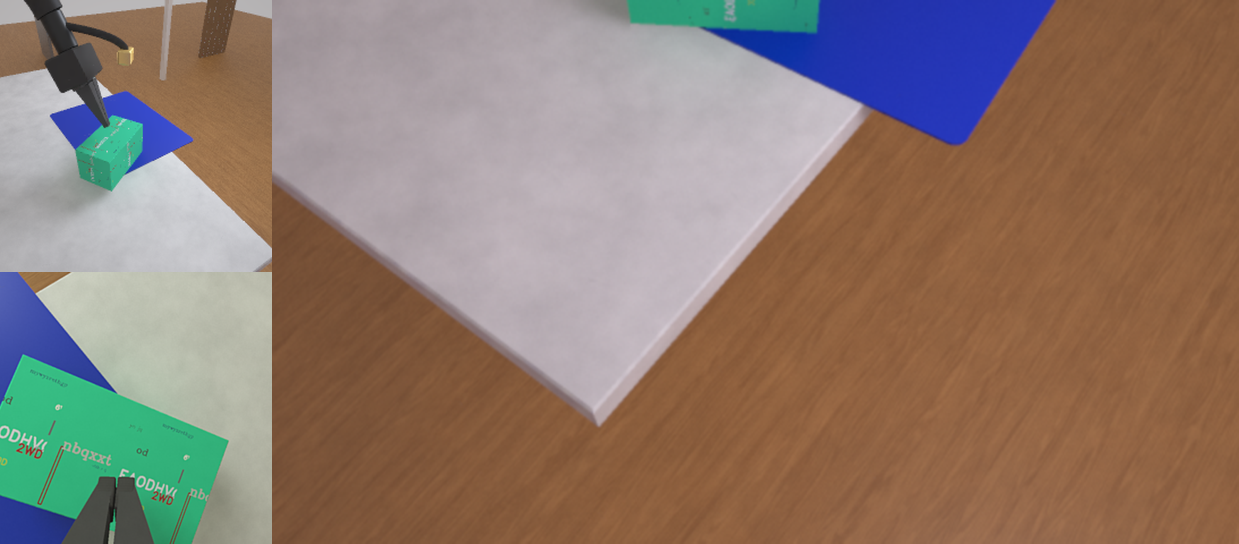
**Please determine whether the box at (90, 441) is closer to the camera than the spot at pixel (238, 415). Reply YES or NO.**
YES

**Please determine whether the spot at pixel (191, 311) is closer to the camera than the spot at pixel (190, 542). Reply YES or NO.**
NO

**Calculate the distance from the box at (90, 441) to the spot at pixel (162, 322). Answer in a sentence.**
It comes to 6.3 inches.

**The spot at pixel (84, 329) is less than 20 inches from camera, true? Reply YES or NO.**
YES

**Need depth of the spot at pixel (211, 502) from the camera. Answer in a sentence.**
The spot at pixel (211, 502) sits about 10.6 inches away.

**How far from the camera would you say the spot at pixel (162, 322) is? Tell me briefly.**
10.2 inches from the camera.

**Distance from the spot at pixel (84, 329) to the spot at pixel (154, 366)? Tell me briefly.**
About 3.1 inches apart.

